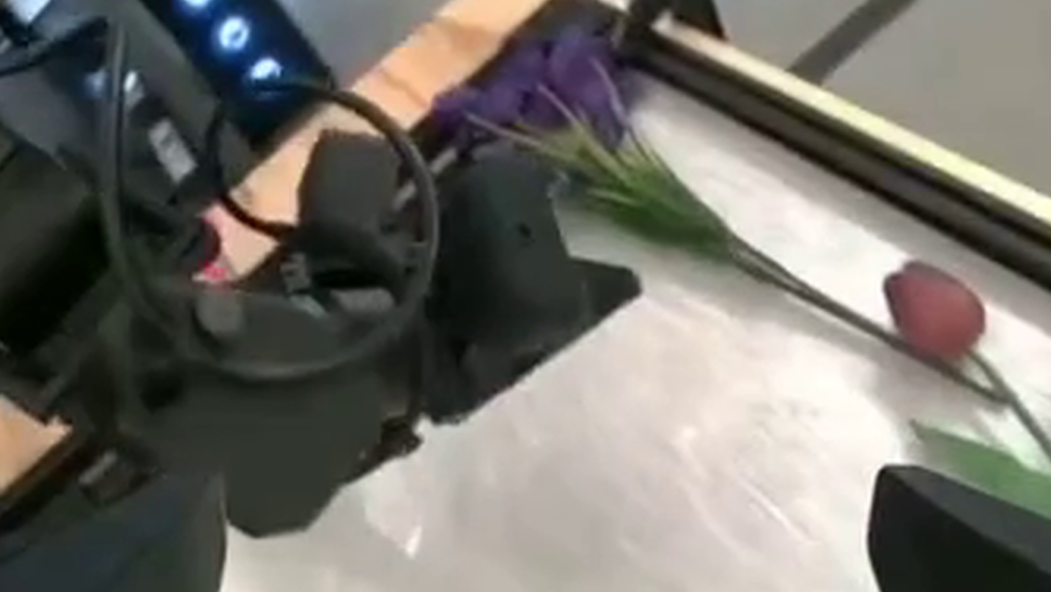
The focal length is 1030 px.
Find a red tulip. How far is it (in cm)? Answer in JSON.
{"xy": [932, 303], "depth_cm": 43.7}
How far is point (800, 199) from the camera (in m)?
0.54
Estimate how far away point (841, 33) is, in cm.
177.6
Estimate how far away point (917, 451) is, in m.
0.43
